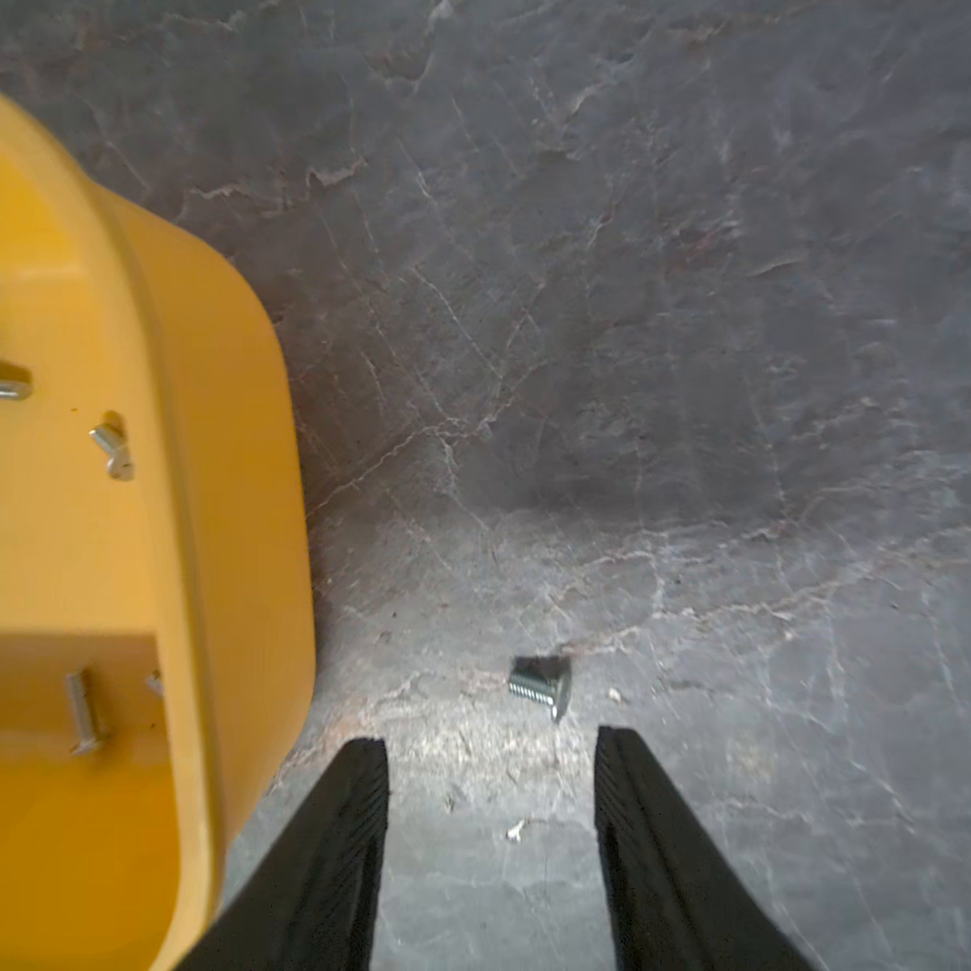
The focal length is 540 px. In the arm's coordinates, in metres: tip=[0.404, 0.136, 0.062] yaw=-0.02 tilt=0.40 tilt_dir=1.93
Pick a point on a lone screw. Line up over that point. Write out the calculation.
Lone screw: pixel (539, 679)
Where the gripper would land: (524, 655)
Gap right in the picture ≈ 0.004 m
Gap up in the picture ≈ -0.006 m
Picture right, in the arm's axes = (cos(yaw), sin(yaw)) = (cos(-0.02), sin(-0.02)) = (1.000, -0.020)
Picture up, in the arm's axes = (-sin(yaw), cos(yaw)) = (0.020, 1.000)
Move = gap right × picture right + gap up × picture up = 0.004 × (1.000, -0.020) + (-0.006) × (0.020, 1.000) = (0.004, -0.006) m
New position = tip + move = (0.404, 0.136) + (0.004, -0.006) = (0.408, 0.130) m
Length of the move = √(0.004² + (-0.006)²) = 0.007 m
Lined up to begin with (within 0.02 m)? 0.007 < 0.02, so yes
